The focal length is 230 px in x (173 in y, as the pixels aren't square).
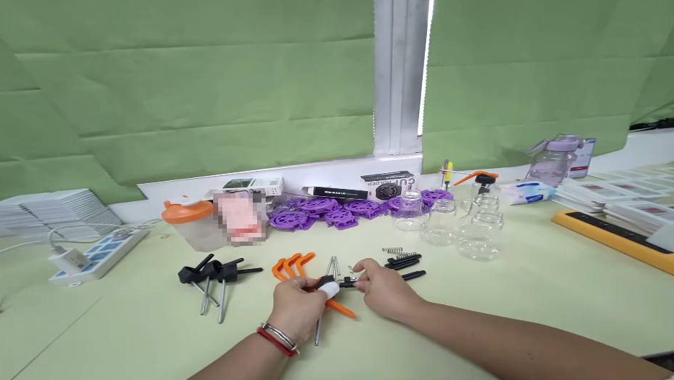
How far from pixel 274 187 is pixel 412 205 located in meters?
0.352

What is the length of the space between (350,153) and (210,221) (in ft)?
1.433

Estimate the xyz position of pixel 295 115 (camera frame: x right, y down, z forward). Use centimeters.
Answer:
(-10.2, -24.1, 60.6)

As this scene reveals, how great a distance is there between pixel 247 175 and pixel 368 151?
358 mm

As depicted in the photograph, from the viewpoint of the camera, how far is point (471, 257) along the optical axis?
16.36 inches

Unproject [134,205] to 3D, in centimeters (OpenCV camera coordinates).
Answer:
(-58.8, 6.2, 69.1)

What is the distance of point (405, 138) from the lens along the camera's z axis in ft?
2.440

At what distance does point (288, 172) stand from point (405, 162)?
0.357 meters

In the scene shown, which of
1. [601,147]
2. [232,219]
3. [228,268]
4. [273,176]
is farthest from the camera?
[601,147]

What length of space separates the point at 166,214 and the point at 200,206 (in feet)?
0.210

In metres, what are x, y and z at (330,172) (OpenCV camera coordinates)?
(-0.019, -0.070, 0.709)

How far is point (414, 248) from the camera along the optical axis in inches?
17.76

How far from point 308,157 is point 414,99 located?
14.60 inches

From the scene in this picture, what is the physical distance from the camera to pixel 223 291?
1.210 feet

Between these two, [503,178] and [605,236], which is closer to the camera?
[605,236]

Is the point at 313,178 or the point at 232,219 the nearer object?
the point at 232,219

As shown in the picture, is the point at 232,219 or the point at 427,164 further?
the point at 427,164

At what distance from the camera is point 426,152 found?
687 millimetres

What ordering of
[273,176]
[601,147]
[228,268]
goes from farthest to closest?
[601,147] > [273,176] > [228,268]

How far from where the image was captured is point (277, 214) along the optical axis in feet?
2.037

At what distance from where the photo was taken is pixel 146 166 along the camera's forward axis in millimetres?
627

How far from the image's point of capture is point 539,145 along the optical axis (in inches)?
25.64

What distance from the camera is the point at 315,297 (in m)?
0.280
